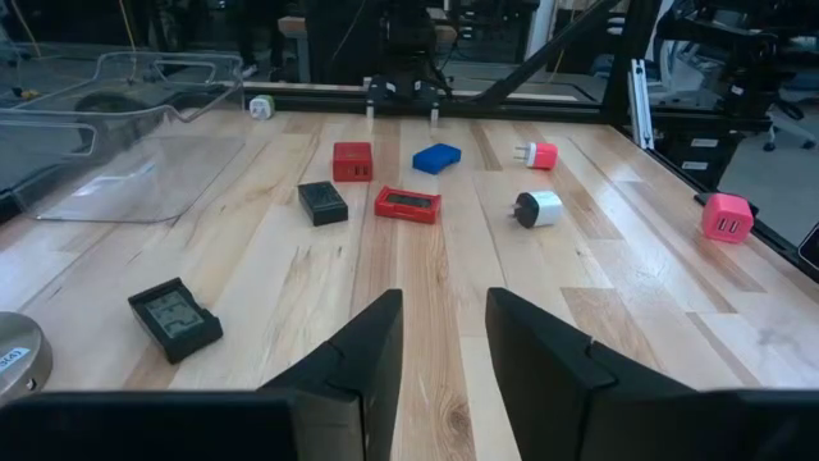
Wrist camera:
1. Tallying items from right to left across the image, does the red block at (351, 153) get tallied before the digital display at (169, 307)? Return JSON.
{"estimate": "yes"}
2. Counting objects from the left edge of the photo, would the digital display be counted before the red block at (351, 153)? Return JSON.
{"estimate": "yes"}
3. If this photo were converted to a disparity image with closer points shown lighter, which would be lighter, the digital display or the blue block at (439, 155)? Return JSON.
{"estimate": "the digital display"}
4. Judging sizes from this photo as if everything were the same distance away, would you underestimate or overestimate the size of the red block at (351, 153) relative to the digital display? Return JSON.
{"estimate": "underestimate"}
